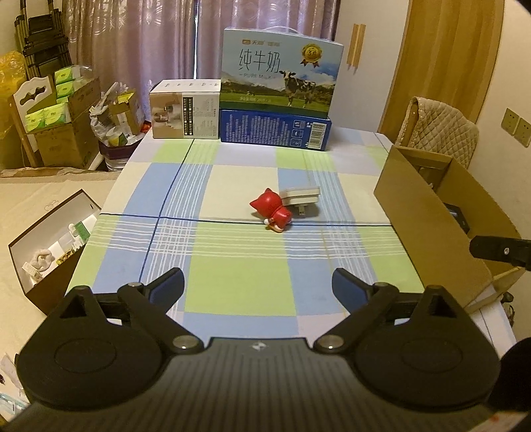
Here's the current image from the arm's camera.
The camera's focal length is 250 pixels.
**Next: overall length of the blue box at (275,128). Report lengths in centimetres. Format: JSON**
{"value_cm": 27.4}

